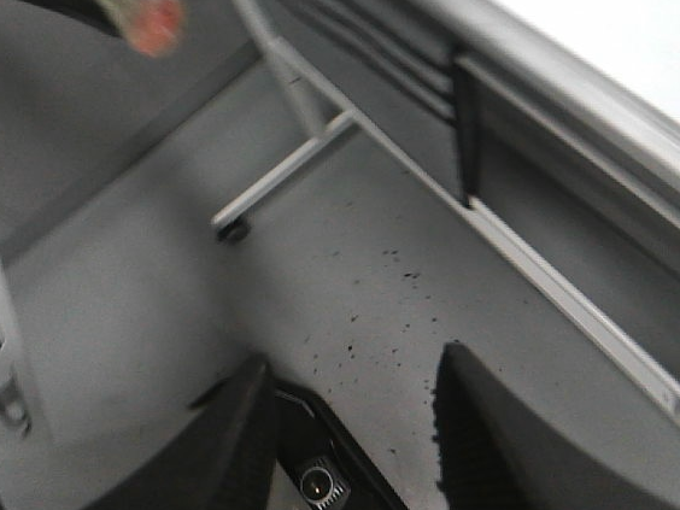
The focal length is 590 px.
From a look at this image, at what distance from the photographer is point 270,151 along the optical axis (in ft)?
4.325

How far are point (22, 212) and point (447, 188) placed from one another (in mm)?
995

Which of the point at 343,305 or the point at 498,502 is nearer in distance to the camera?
the point at 498,502

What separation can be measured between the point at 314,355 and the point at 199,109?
2.166ft

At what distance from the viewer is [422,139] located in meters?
0.645

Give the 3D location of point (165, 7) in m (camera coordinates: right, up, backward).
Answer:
(-0.067, 0.095, -0.226)

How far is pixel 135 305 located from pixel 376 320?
1.704 ft

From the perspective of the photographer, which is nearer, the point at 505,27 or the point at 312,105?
the point at 505,27

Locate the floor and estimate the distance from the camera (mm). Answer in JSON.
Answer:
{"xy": [364, 283], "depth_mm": 1156}

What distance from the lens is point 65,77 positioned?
1114 mm

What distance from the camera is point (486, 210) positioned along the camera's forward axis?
68.6 centimetres

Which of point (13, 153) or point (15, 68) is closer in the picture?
point (15, 68)

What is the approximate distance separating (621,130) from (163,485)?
279mm

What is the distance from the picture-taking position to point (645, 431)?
958 millimetres

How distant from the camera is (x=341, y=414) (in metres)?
1.078

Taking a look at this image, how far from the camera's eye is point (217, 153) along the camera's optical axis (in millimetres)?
1355

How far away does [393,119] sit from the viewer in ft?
2.229

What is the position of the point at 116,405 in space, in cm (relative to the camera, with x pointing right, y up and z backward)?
(-43.8, -29.5, -119.3)
